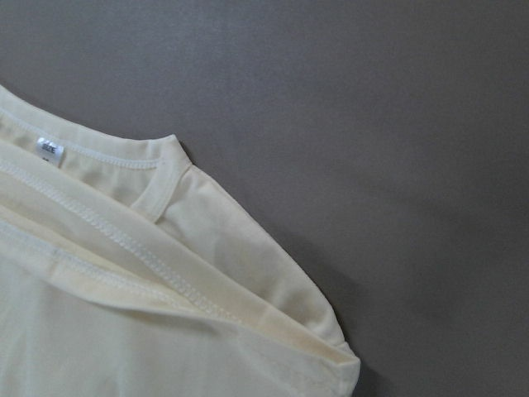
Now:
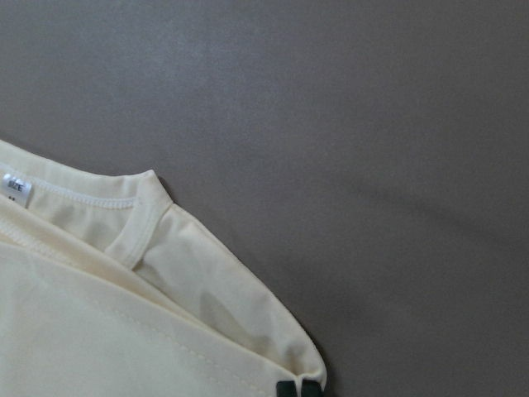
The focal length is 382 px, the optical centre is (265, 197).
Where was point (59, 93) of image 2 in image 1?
[89, 64]
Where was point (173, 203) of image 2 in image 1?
[193, 164]
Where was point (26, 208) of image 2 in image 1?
[59, 168]
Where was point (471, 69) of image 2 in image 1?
[464, 45]
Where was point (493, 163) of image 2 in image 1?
[480, 131]
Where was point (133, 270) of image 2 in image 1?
[156, 223]
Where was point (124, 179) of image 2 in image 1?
[148, 142]
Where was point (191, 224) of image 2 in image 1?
[208, 183]
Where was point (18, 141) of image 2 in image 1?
[51, 108]
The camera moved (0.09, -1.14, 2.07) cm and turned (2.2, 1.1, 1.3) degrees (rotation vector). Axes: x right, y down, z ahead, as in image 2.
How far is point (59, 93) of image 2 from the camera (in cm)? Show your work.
Match in image 1: (89, 64)
Lens distortion: small
With the camera's turn undone = (89, 64) rotated by (-2.2, -1.1, -1.3) degrees = (79, 83)
Parallax in x = 79 - 59 = 20 px
Pixels from centre = 79 - 265 = -186 px
Depth = (focal length * move right - pixels from centre * move ahead) / parallax = (382 * 0.09 - (-186) * 2.07) / 20 = (34.38 - (-385.02)) / 20 = 419.4 / 20 = 21.0 cm
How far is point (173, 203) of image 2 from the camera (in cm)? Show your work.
Match in image 1: (193, 164)
Lens distortion: small
With the camera's turn undone = (193, 164) rotated by (-2.2, -1.1, -1.3) degrees = (185, 180)
Parallax in y = 180 - 203 = -23 px
Pixels from centre = 180 - 197 = -17 px
Depth = (focal length * move down - pixels from centre * move ahead) / parallax = (382 * (-1.14) - (-17) * 2.07) / (-23) = (-435.48 - (-35.19)) / (-23) = -400.29 / (-23) = 17.4 cm
